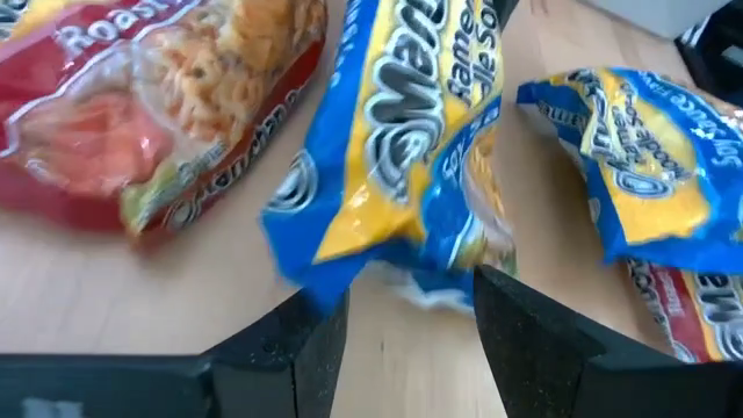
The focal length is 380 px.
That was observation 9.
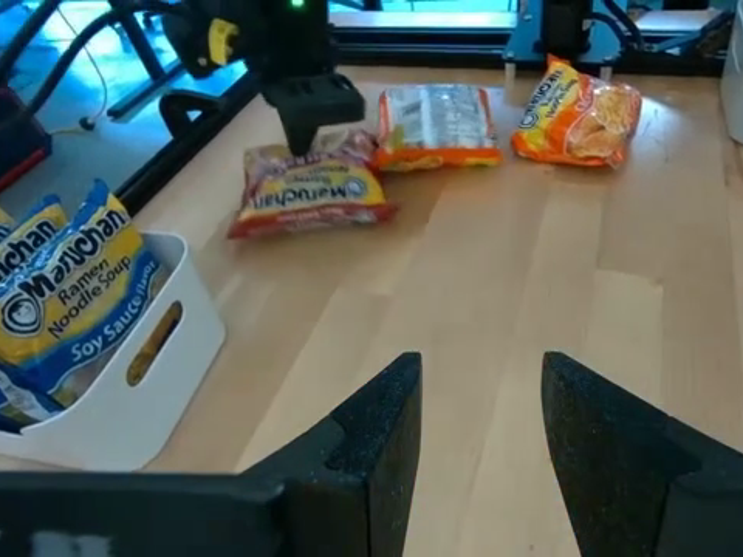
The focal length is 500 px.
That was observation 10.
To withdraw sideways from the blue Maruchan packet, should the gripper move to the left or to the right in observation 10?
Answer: Right
